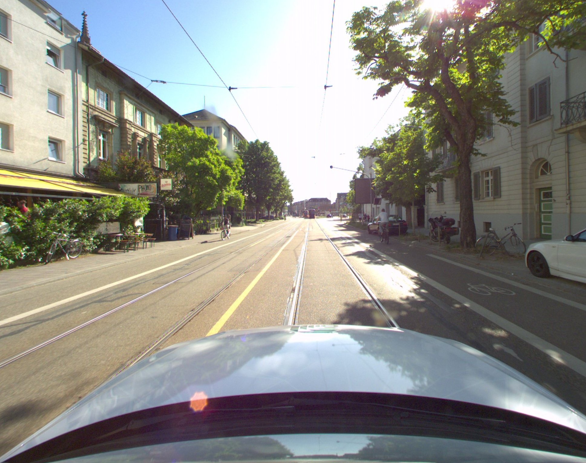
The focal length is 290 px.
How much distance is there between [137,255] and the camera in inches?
520

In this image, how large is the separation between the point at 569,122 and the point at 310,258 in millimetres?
10316

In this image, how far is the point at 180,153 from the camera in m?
30.3

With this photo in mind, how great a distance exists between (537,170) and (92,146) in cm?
2772

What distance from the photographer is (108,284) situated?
24.5 feet

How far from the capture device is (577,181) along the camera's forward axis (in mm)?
10643

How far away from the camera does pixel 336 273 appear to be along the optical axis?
7.42 meters

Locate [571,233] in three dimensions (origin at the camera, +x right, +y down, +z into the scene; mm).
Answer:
(5728, 42, 5705)

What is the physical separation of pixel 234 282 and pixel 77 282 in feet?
14.8

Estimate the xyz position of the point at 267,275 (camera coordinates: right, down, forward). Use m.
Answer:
(-0.62, 1.06, 7.40)

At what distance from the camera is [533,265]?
6788 mm

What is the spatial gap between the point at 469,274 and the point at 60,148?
23586 millimetres

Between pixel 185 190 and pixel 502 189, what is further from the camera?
pixel 185 190

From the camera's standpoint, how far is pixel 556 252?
6044mm

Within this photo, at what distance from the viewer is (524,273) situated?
6880 mm

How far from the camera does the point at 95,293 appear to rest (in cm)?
642

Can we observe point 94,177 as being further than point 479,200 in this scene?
Yes

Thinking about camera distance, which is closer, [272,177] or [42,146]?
[42,146]

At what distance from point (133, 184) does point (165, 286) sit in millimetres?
16310

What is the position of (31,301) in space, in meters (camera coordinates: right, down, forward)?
(-5.25, 1.37, 6.33)

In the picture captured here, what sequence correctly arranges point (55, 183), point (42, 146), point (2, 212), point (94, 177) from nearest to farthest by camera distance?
point (2, 212), point (55, 183), point (42, 146), point (94, 177)

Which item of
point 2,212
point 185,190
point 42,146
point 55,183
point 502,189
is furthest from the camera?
point 185,190

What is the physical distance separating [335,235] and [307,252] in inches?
344
